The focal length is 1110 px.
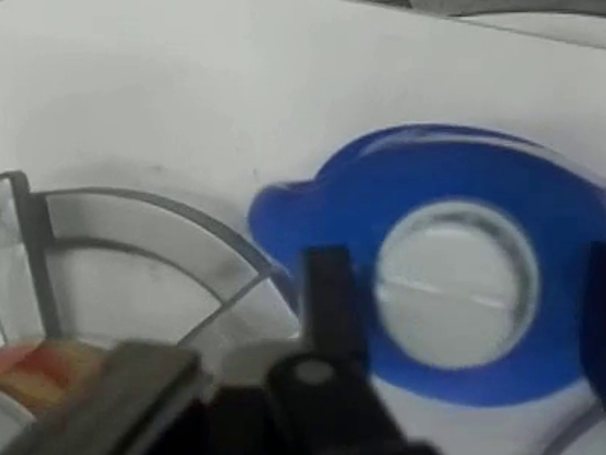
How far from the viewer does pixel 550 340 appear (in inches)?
6.88

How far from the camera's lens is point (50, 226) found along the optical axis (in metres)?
0.306

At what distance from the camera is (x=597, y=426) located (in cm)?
27.4

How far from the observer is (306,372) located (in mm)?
131

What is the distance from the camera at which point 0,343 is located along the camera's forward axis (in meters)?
0.311

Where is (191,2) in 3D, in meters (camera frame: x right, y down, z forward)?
(-0.031, -0.062, 0.305)

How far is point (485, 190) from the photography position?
176 mm

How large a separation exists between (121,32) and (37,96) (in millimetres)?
31

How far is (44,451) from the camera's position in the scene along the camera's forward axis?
4.19 inches

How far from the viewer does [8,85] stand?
31.6 cm

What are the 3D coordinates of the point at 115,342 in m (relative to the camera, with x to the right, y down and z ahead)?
(-0.051, 0.031, 0.302)

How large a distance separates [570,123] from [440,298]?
0.413 ft

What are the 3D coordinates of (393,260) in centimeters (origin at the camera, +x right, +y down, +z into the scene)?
(1.4, 0.5, 17.6)

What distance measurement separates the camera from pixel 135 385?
0.391 ft
